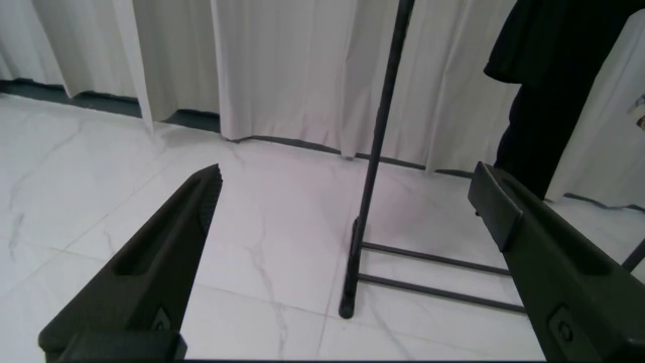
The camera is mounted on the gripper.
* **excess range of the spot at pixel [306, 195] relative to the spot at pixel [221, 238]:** 0.253 m
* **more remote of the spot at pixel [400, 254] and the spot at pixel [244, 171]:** the spot at pixel [244, 171]
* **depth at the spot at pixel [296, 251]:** 1.078 m
